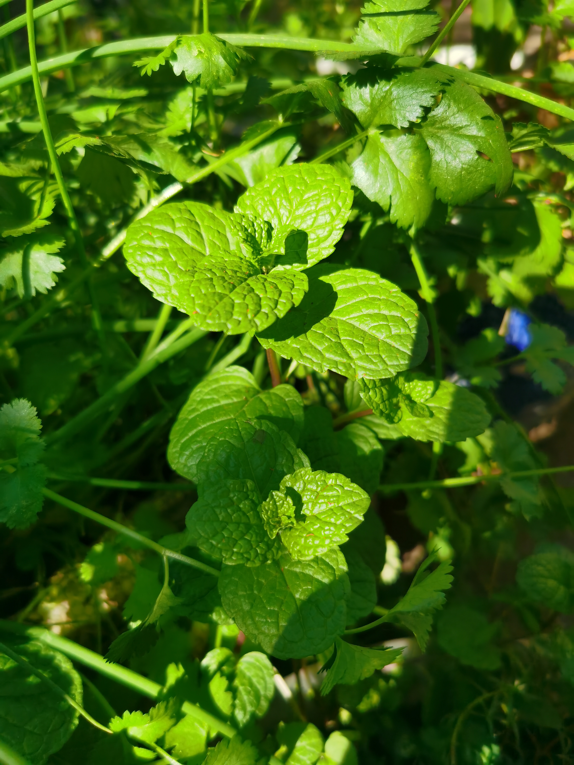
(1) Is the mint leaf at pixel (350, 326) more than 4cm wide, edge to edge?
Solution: nope
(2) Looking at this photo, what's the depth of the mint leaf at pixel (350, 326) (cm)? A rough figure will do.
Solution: 17cm
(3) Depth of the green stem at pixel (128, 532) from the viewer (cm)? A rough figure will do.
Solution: 18cm
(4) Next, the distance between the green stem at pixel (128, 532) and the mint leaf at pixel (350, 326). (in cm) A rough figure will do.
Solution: 8cm
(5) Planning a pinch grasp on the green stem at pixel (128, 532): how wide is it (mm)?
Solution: 2mm
